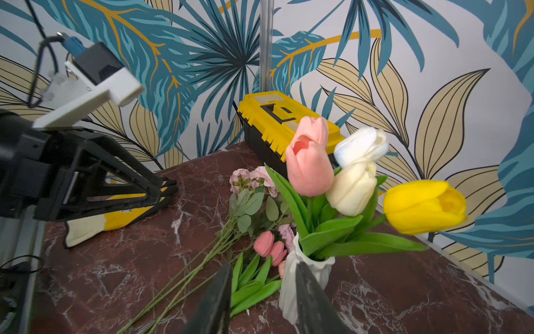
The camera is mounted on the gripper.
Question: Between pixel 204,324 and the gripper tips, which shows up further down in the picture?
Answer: Pixel 204,324

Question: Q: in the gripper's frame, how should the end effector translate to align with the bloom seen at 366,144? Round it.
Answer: Right 8 centimetres, up 3 centimetres

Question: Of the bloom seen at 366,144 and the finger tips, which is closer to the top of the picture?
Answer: The bloom seen at 366,144

